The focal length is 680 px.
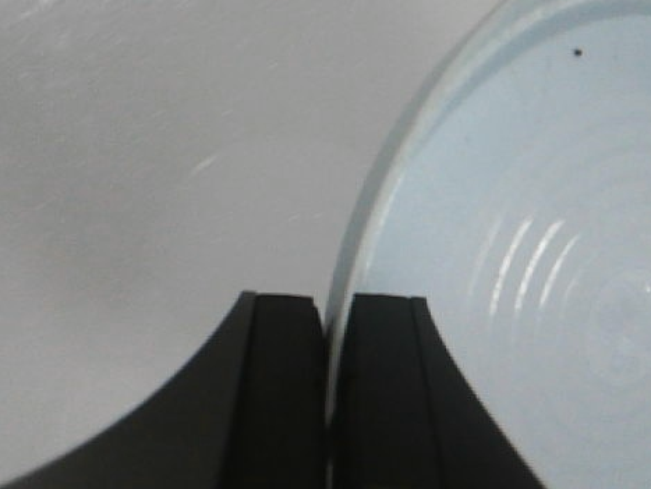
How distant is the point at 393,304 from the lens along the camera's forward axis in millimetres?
113

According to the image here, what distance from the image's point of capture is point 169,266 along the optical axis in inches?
10.47

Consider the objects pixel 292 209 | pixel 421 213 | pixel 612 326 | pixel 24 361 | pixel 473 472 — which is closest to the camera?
pixel 473 472

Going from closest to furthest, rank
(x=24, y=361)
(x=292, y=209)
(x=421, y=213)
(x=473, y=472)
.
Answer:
1. (x=473, y=472)
2. (x=421, y=213)
3. (x=24, y=361)
4. (x=292, y=209)

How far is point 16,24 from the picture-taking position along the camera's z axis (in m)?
0.25

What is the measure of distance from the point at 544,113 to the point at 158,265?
16.7cm

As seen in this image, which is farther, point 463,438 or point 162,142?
point 162,142

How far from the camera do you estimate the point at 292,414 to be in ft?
0.28

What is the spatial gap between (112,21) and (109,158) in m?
0.05

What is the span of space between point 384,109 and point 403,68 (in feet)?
0.07

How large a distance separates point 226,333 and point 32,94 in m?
0.19

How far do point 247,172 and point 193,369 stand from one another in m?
0.19

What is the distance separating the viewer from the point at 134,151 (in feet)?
0.85

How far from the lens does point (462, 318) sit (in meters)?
0.15

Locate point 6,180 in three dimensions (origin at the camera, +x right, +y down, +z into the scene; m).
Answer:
(-0.114, -0.023, 0.246)

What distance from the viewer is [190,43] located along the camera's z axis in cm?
26.7

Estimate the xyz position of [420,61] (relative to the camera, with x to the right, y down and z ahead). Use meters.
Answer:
(0.043, -0.082, 0.302)

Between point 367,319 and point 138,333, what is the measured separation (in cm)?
17.3

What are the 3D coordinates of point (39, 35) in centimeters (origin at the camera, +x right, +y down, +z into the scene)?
(-10.5, -7.7, 24.9)

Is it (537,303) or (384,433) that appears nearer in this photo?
(384,433)

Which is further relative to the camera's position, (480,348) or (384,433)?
(480,348)

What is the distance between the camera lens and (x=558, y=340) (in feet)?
0.52

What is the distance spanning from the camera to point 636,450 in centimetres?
17.6
